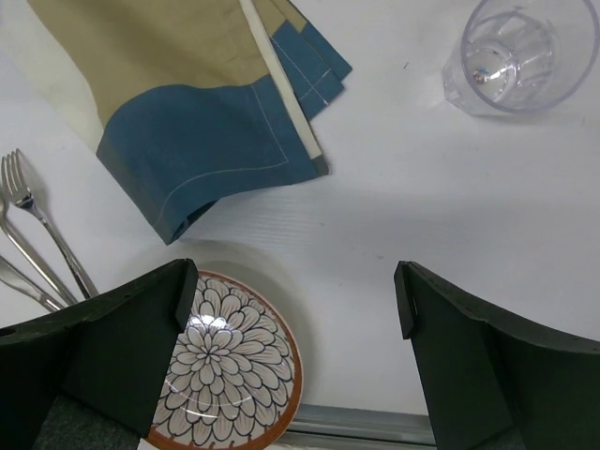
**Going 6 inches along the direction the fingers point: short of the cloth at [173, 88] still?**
yes

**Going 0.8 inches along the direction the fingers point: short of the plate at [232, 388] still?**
yes

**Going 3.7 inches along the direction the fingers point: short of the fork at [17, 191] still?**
yes

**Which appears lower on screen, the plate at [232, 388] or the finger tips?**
the plate at [232, 388]

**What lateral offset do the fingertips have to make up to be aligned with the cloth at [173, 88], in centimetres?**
10.6 to the left

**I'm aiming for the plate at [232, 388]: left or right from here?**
left

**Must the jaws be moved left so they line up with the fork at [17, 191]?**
yes

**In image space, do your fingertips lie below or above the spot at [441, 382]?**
above

